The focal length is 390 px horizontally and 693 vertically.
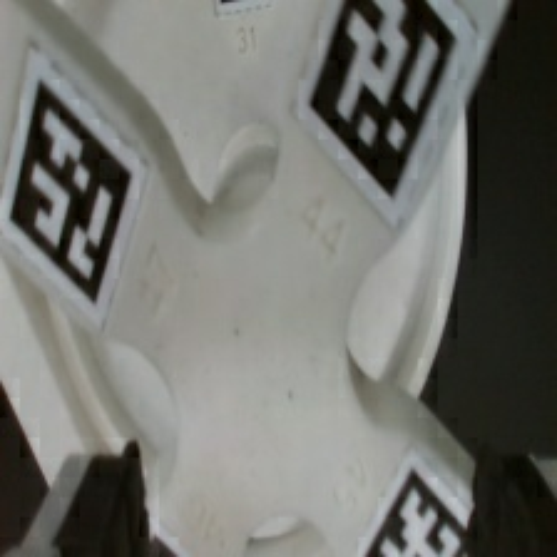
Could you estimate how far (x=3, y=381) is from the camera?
0.176m

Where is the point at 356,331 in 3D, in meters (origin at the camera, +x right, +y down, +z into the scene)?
(0.041, 0.018, 0.217)

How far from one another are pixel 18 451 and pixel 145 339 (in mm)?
169

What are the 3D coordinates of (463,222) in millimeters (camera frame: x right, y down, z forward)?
(99, -16, 215)

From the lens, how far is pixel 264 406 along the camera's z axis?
9.2cm

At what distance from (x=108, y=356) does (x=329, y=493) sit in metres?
0.145

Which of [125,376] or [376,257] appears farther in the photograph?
[125,376]

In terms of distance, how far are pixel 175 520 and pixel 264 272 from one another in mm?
42

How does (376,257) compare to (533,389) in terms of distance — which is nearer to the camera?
(376,257)

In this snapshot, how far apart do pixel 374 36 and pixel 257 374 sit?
0.156 ft

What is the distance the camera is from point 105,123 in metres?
0.081

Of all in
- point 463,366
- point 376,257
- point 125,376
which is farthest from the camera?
point 463,366

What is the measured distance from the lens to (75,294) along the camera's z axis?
0.284ft

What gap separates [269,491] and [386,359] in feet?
0.457

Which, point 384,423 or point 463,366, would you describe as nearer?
point 384,423

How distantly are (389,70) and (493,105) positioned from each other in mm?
162

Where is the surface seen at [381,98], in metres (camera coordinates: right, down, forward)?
(0.019, -0.019, 0.076)

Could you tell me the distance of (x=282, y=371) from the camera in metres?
0.090

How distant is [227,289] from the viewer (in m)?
0.087

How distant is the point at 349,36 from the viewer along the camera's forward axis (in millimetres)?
74

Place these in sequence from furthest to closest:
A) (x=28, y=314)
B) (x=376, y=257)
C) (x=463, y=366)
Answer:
(x=463, y=366) > (x=28, y=314) > (x=376, y=257)

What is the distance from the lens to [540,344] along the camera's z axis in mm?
232

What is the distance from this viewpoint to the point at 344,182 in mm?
79
